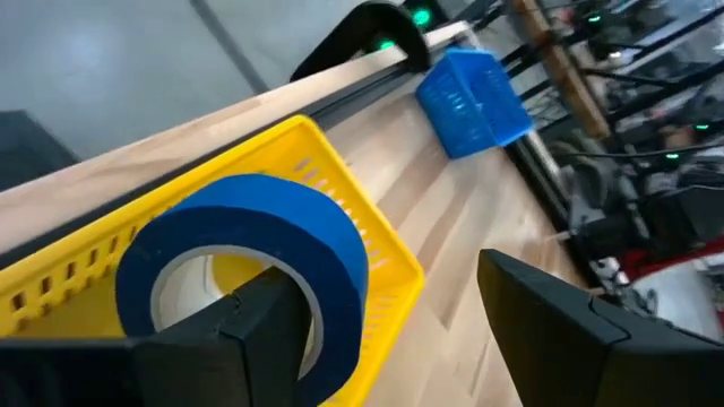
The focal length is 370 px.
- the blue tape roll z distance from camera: 79 mm
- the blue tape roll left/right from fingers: 33 mm left
